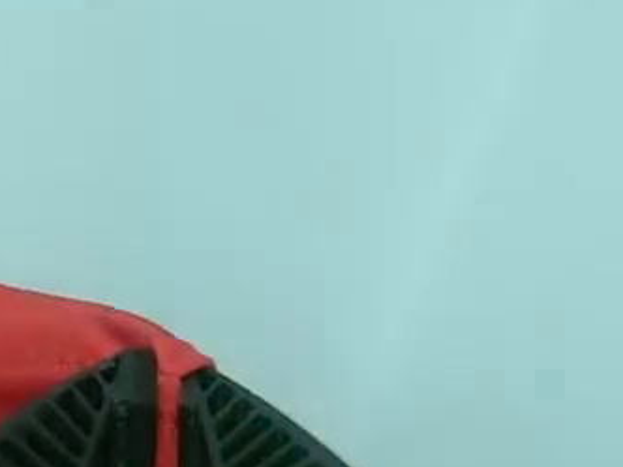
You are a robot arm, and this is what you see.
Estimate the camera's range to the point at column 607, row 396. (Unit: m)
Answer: The point at column 607, row 396 sits about 0.618 metres away.
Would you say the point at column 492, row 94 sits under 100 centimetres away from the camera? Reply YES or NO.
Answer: YES.
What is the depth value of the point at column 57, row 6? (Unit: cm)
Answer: Roughly 50.2 centimetres.
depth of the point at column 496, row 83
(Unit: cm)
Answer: Around 68.5 centimetres.
